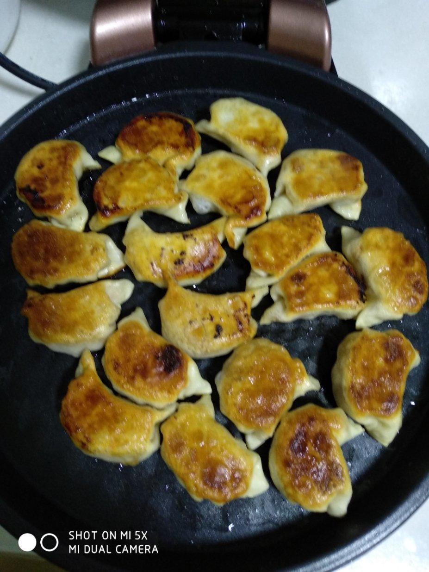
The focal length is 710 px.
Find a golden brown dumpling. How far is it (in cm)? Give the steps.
Location: (373, 380)
Opposite edges: (372, 329), (375, 438)
Apparent size = sqrt((375 - 372)**2 + (438 - 329)**2) = 109 px
Actual size ~ 7.1 cm
Distance = focal length * actual size / apparent size = 710 * 7.1 / 109 = 46.2 cm
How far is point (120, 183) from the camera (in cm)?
49.0
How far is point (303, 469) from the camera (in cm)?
45.3
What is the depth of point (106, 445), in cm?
45.2
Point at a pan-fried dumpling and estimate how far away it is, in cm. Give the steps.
Location: (313, 458)
Opposite edges: (309, 404), (318, 512)
Apparent size = sqrt((318 - 309)**2 + (512 - 404)**2) = 108 px
Actual size ~ 7.0 cm
Distance = focal length * actual size / apparent size = 710 * 7.0 / 108 = 46.0 cm
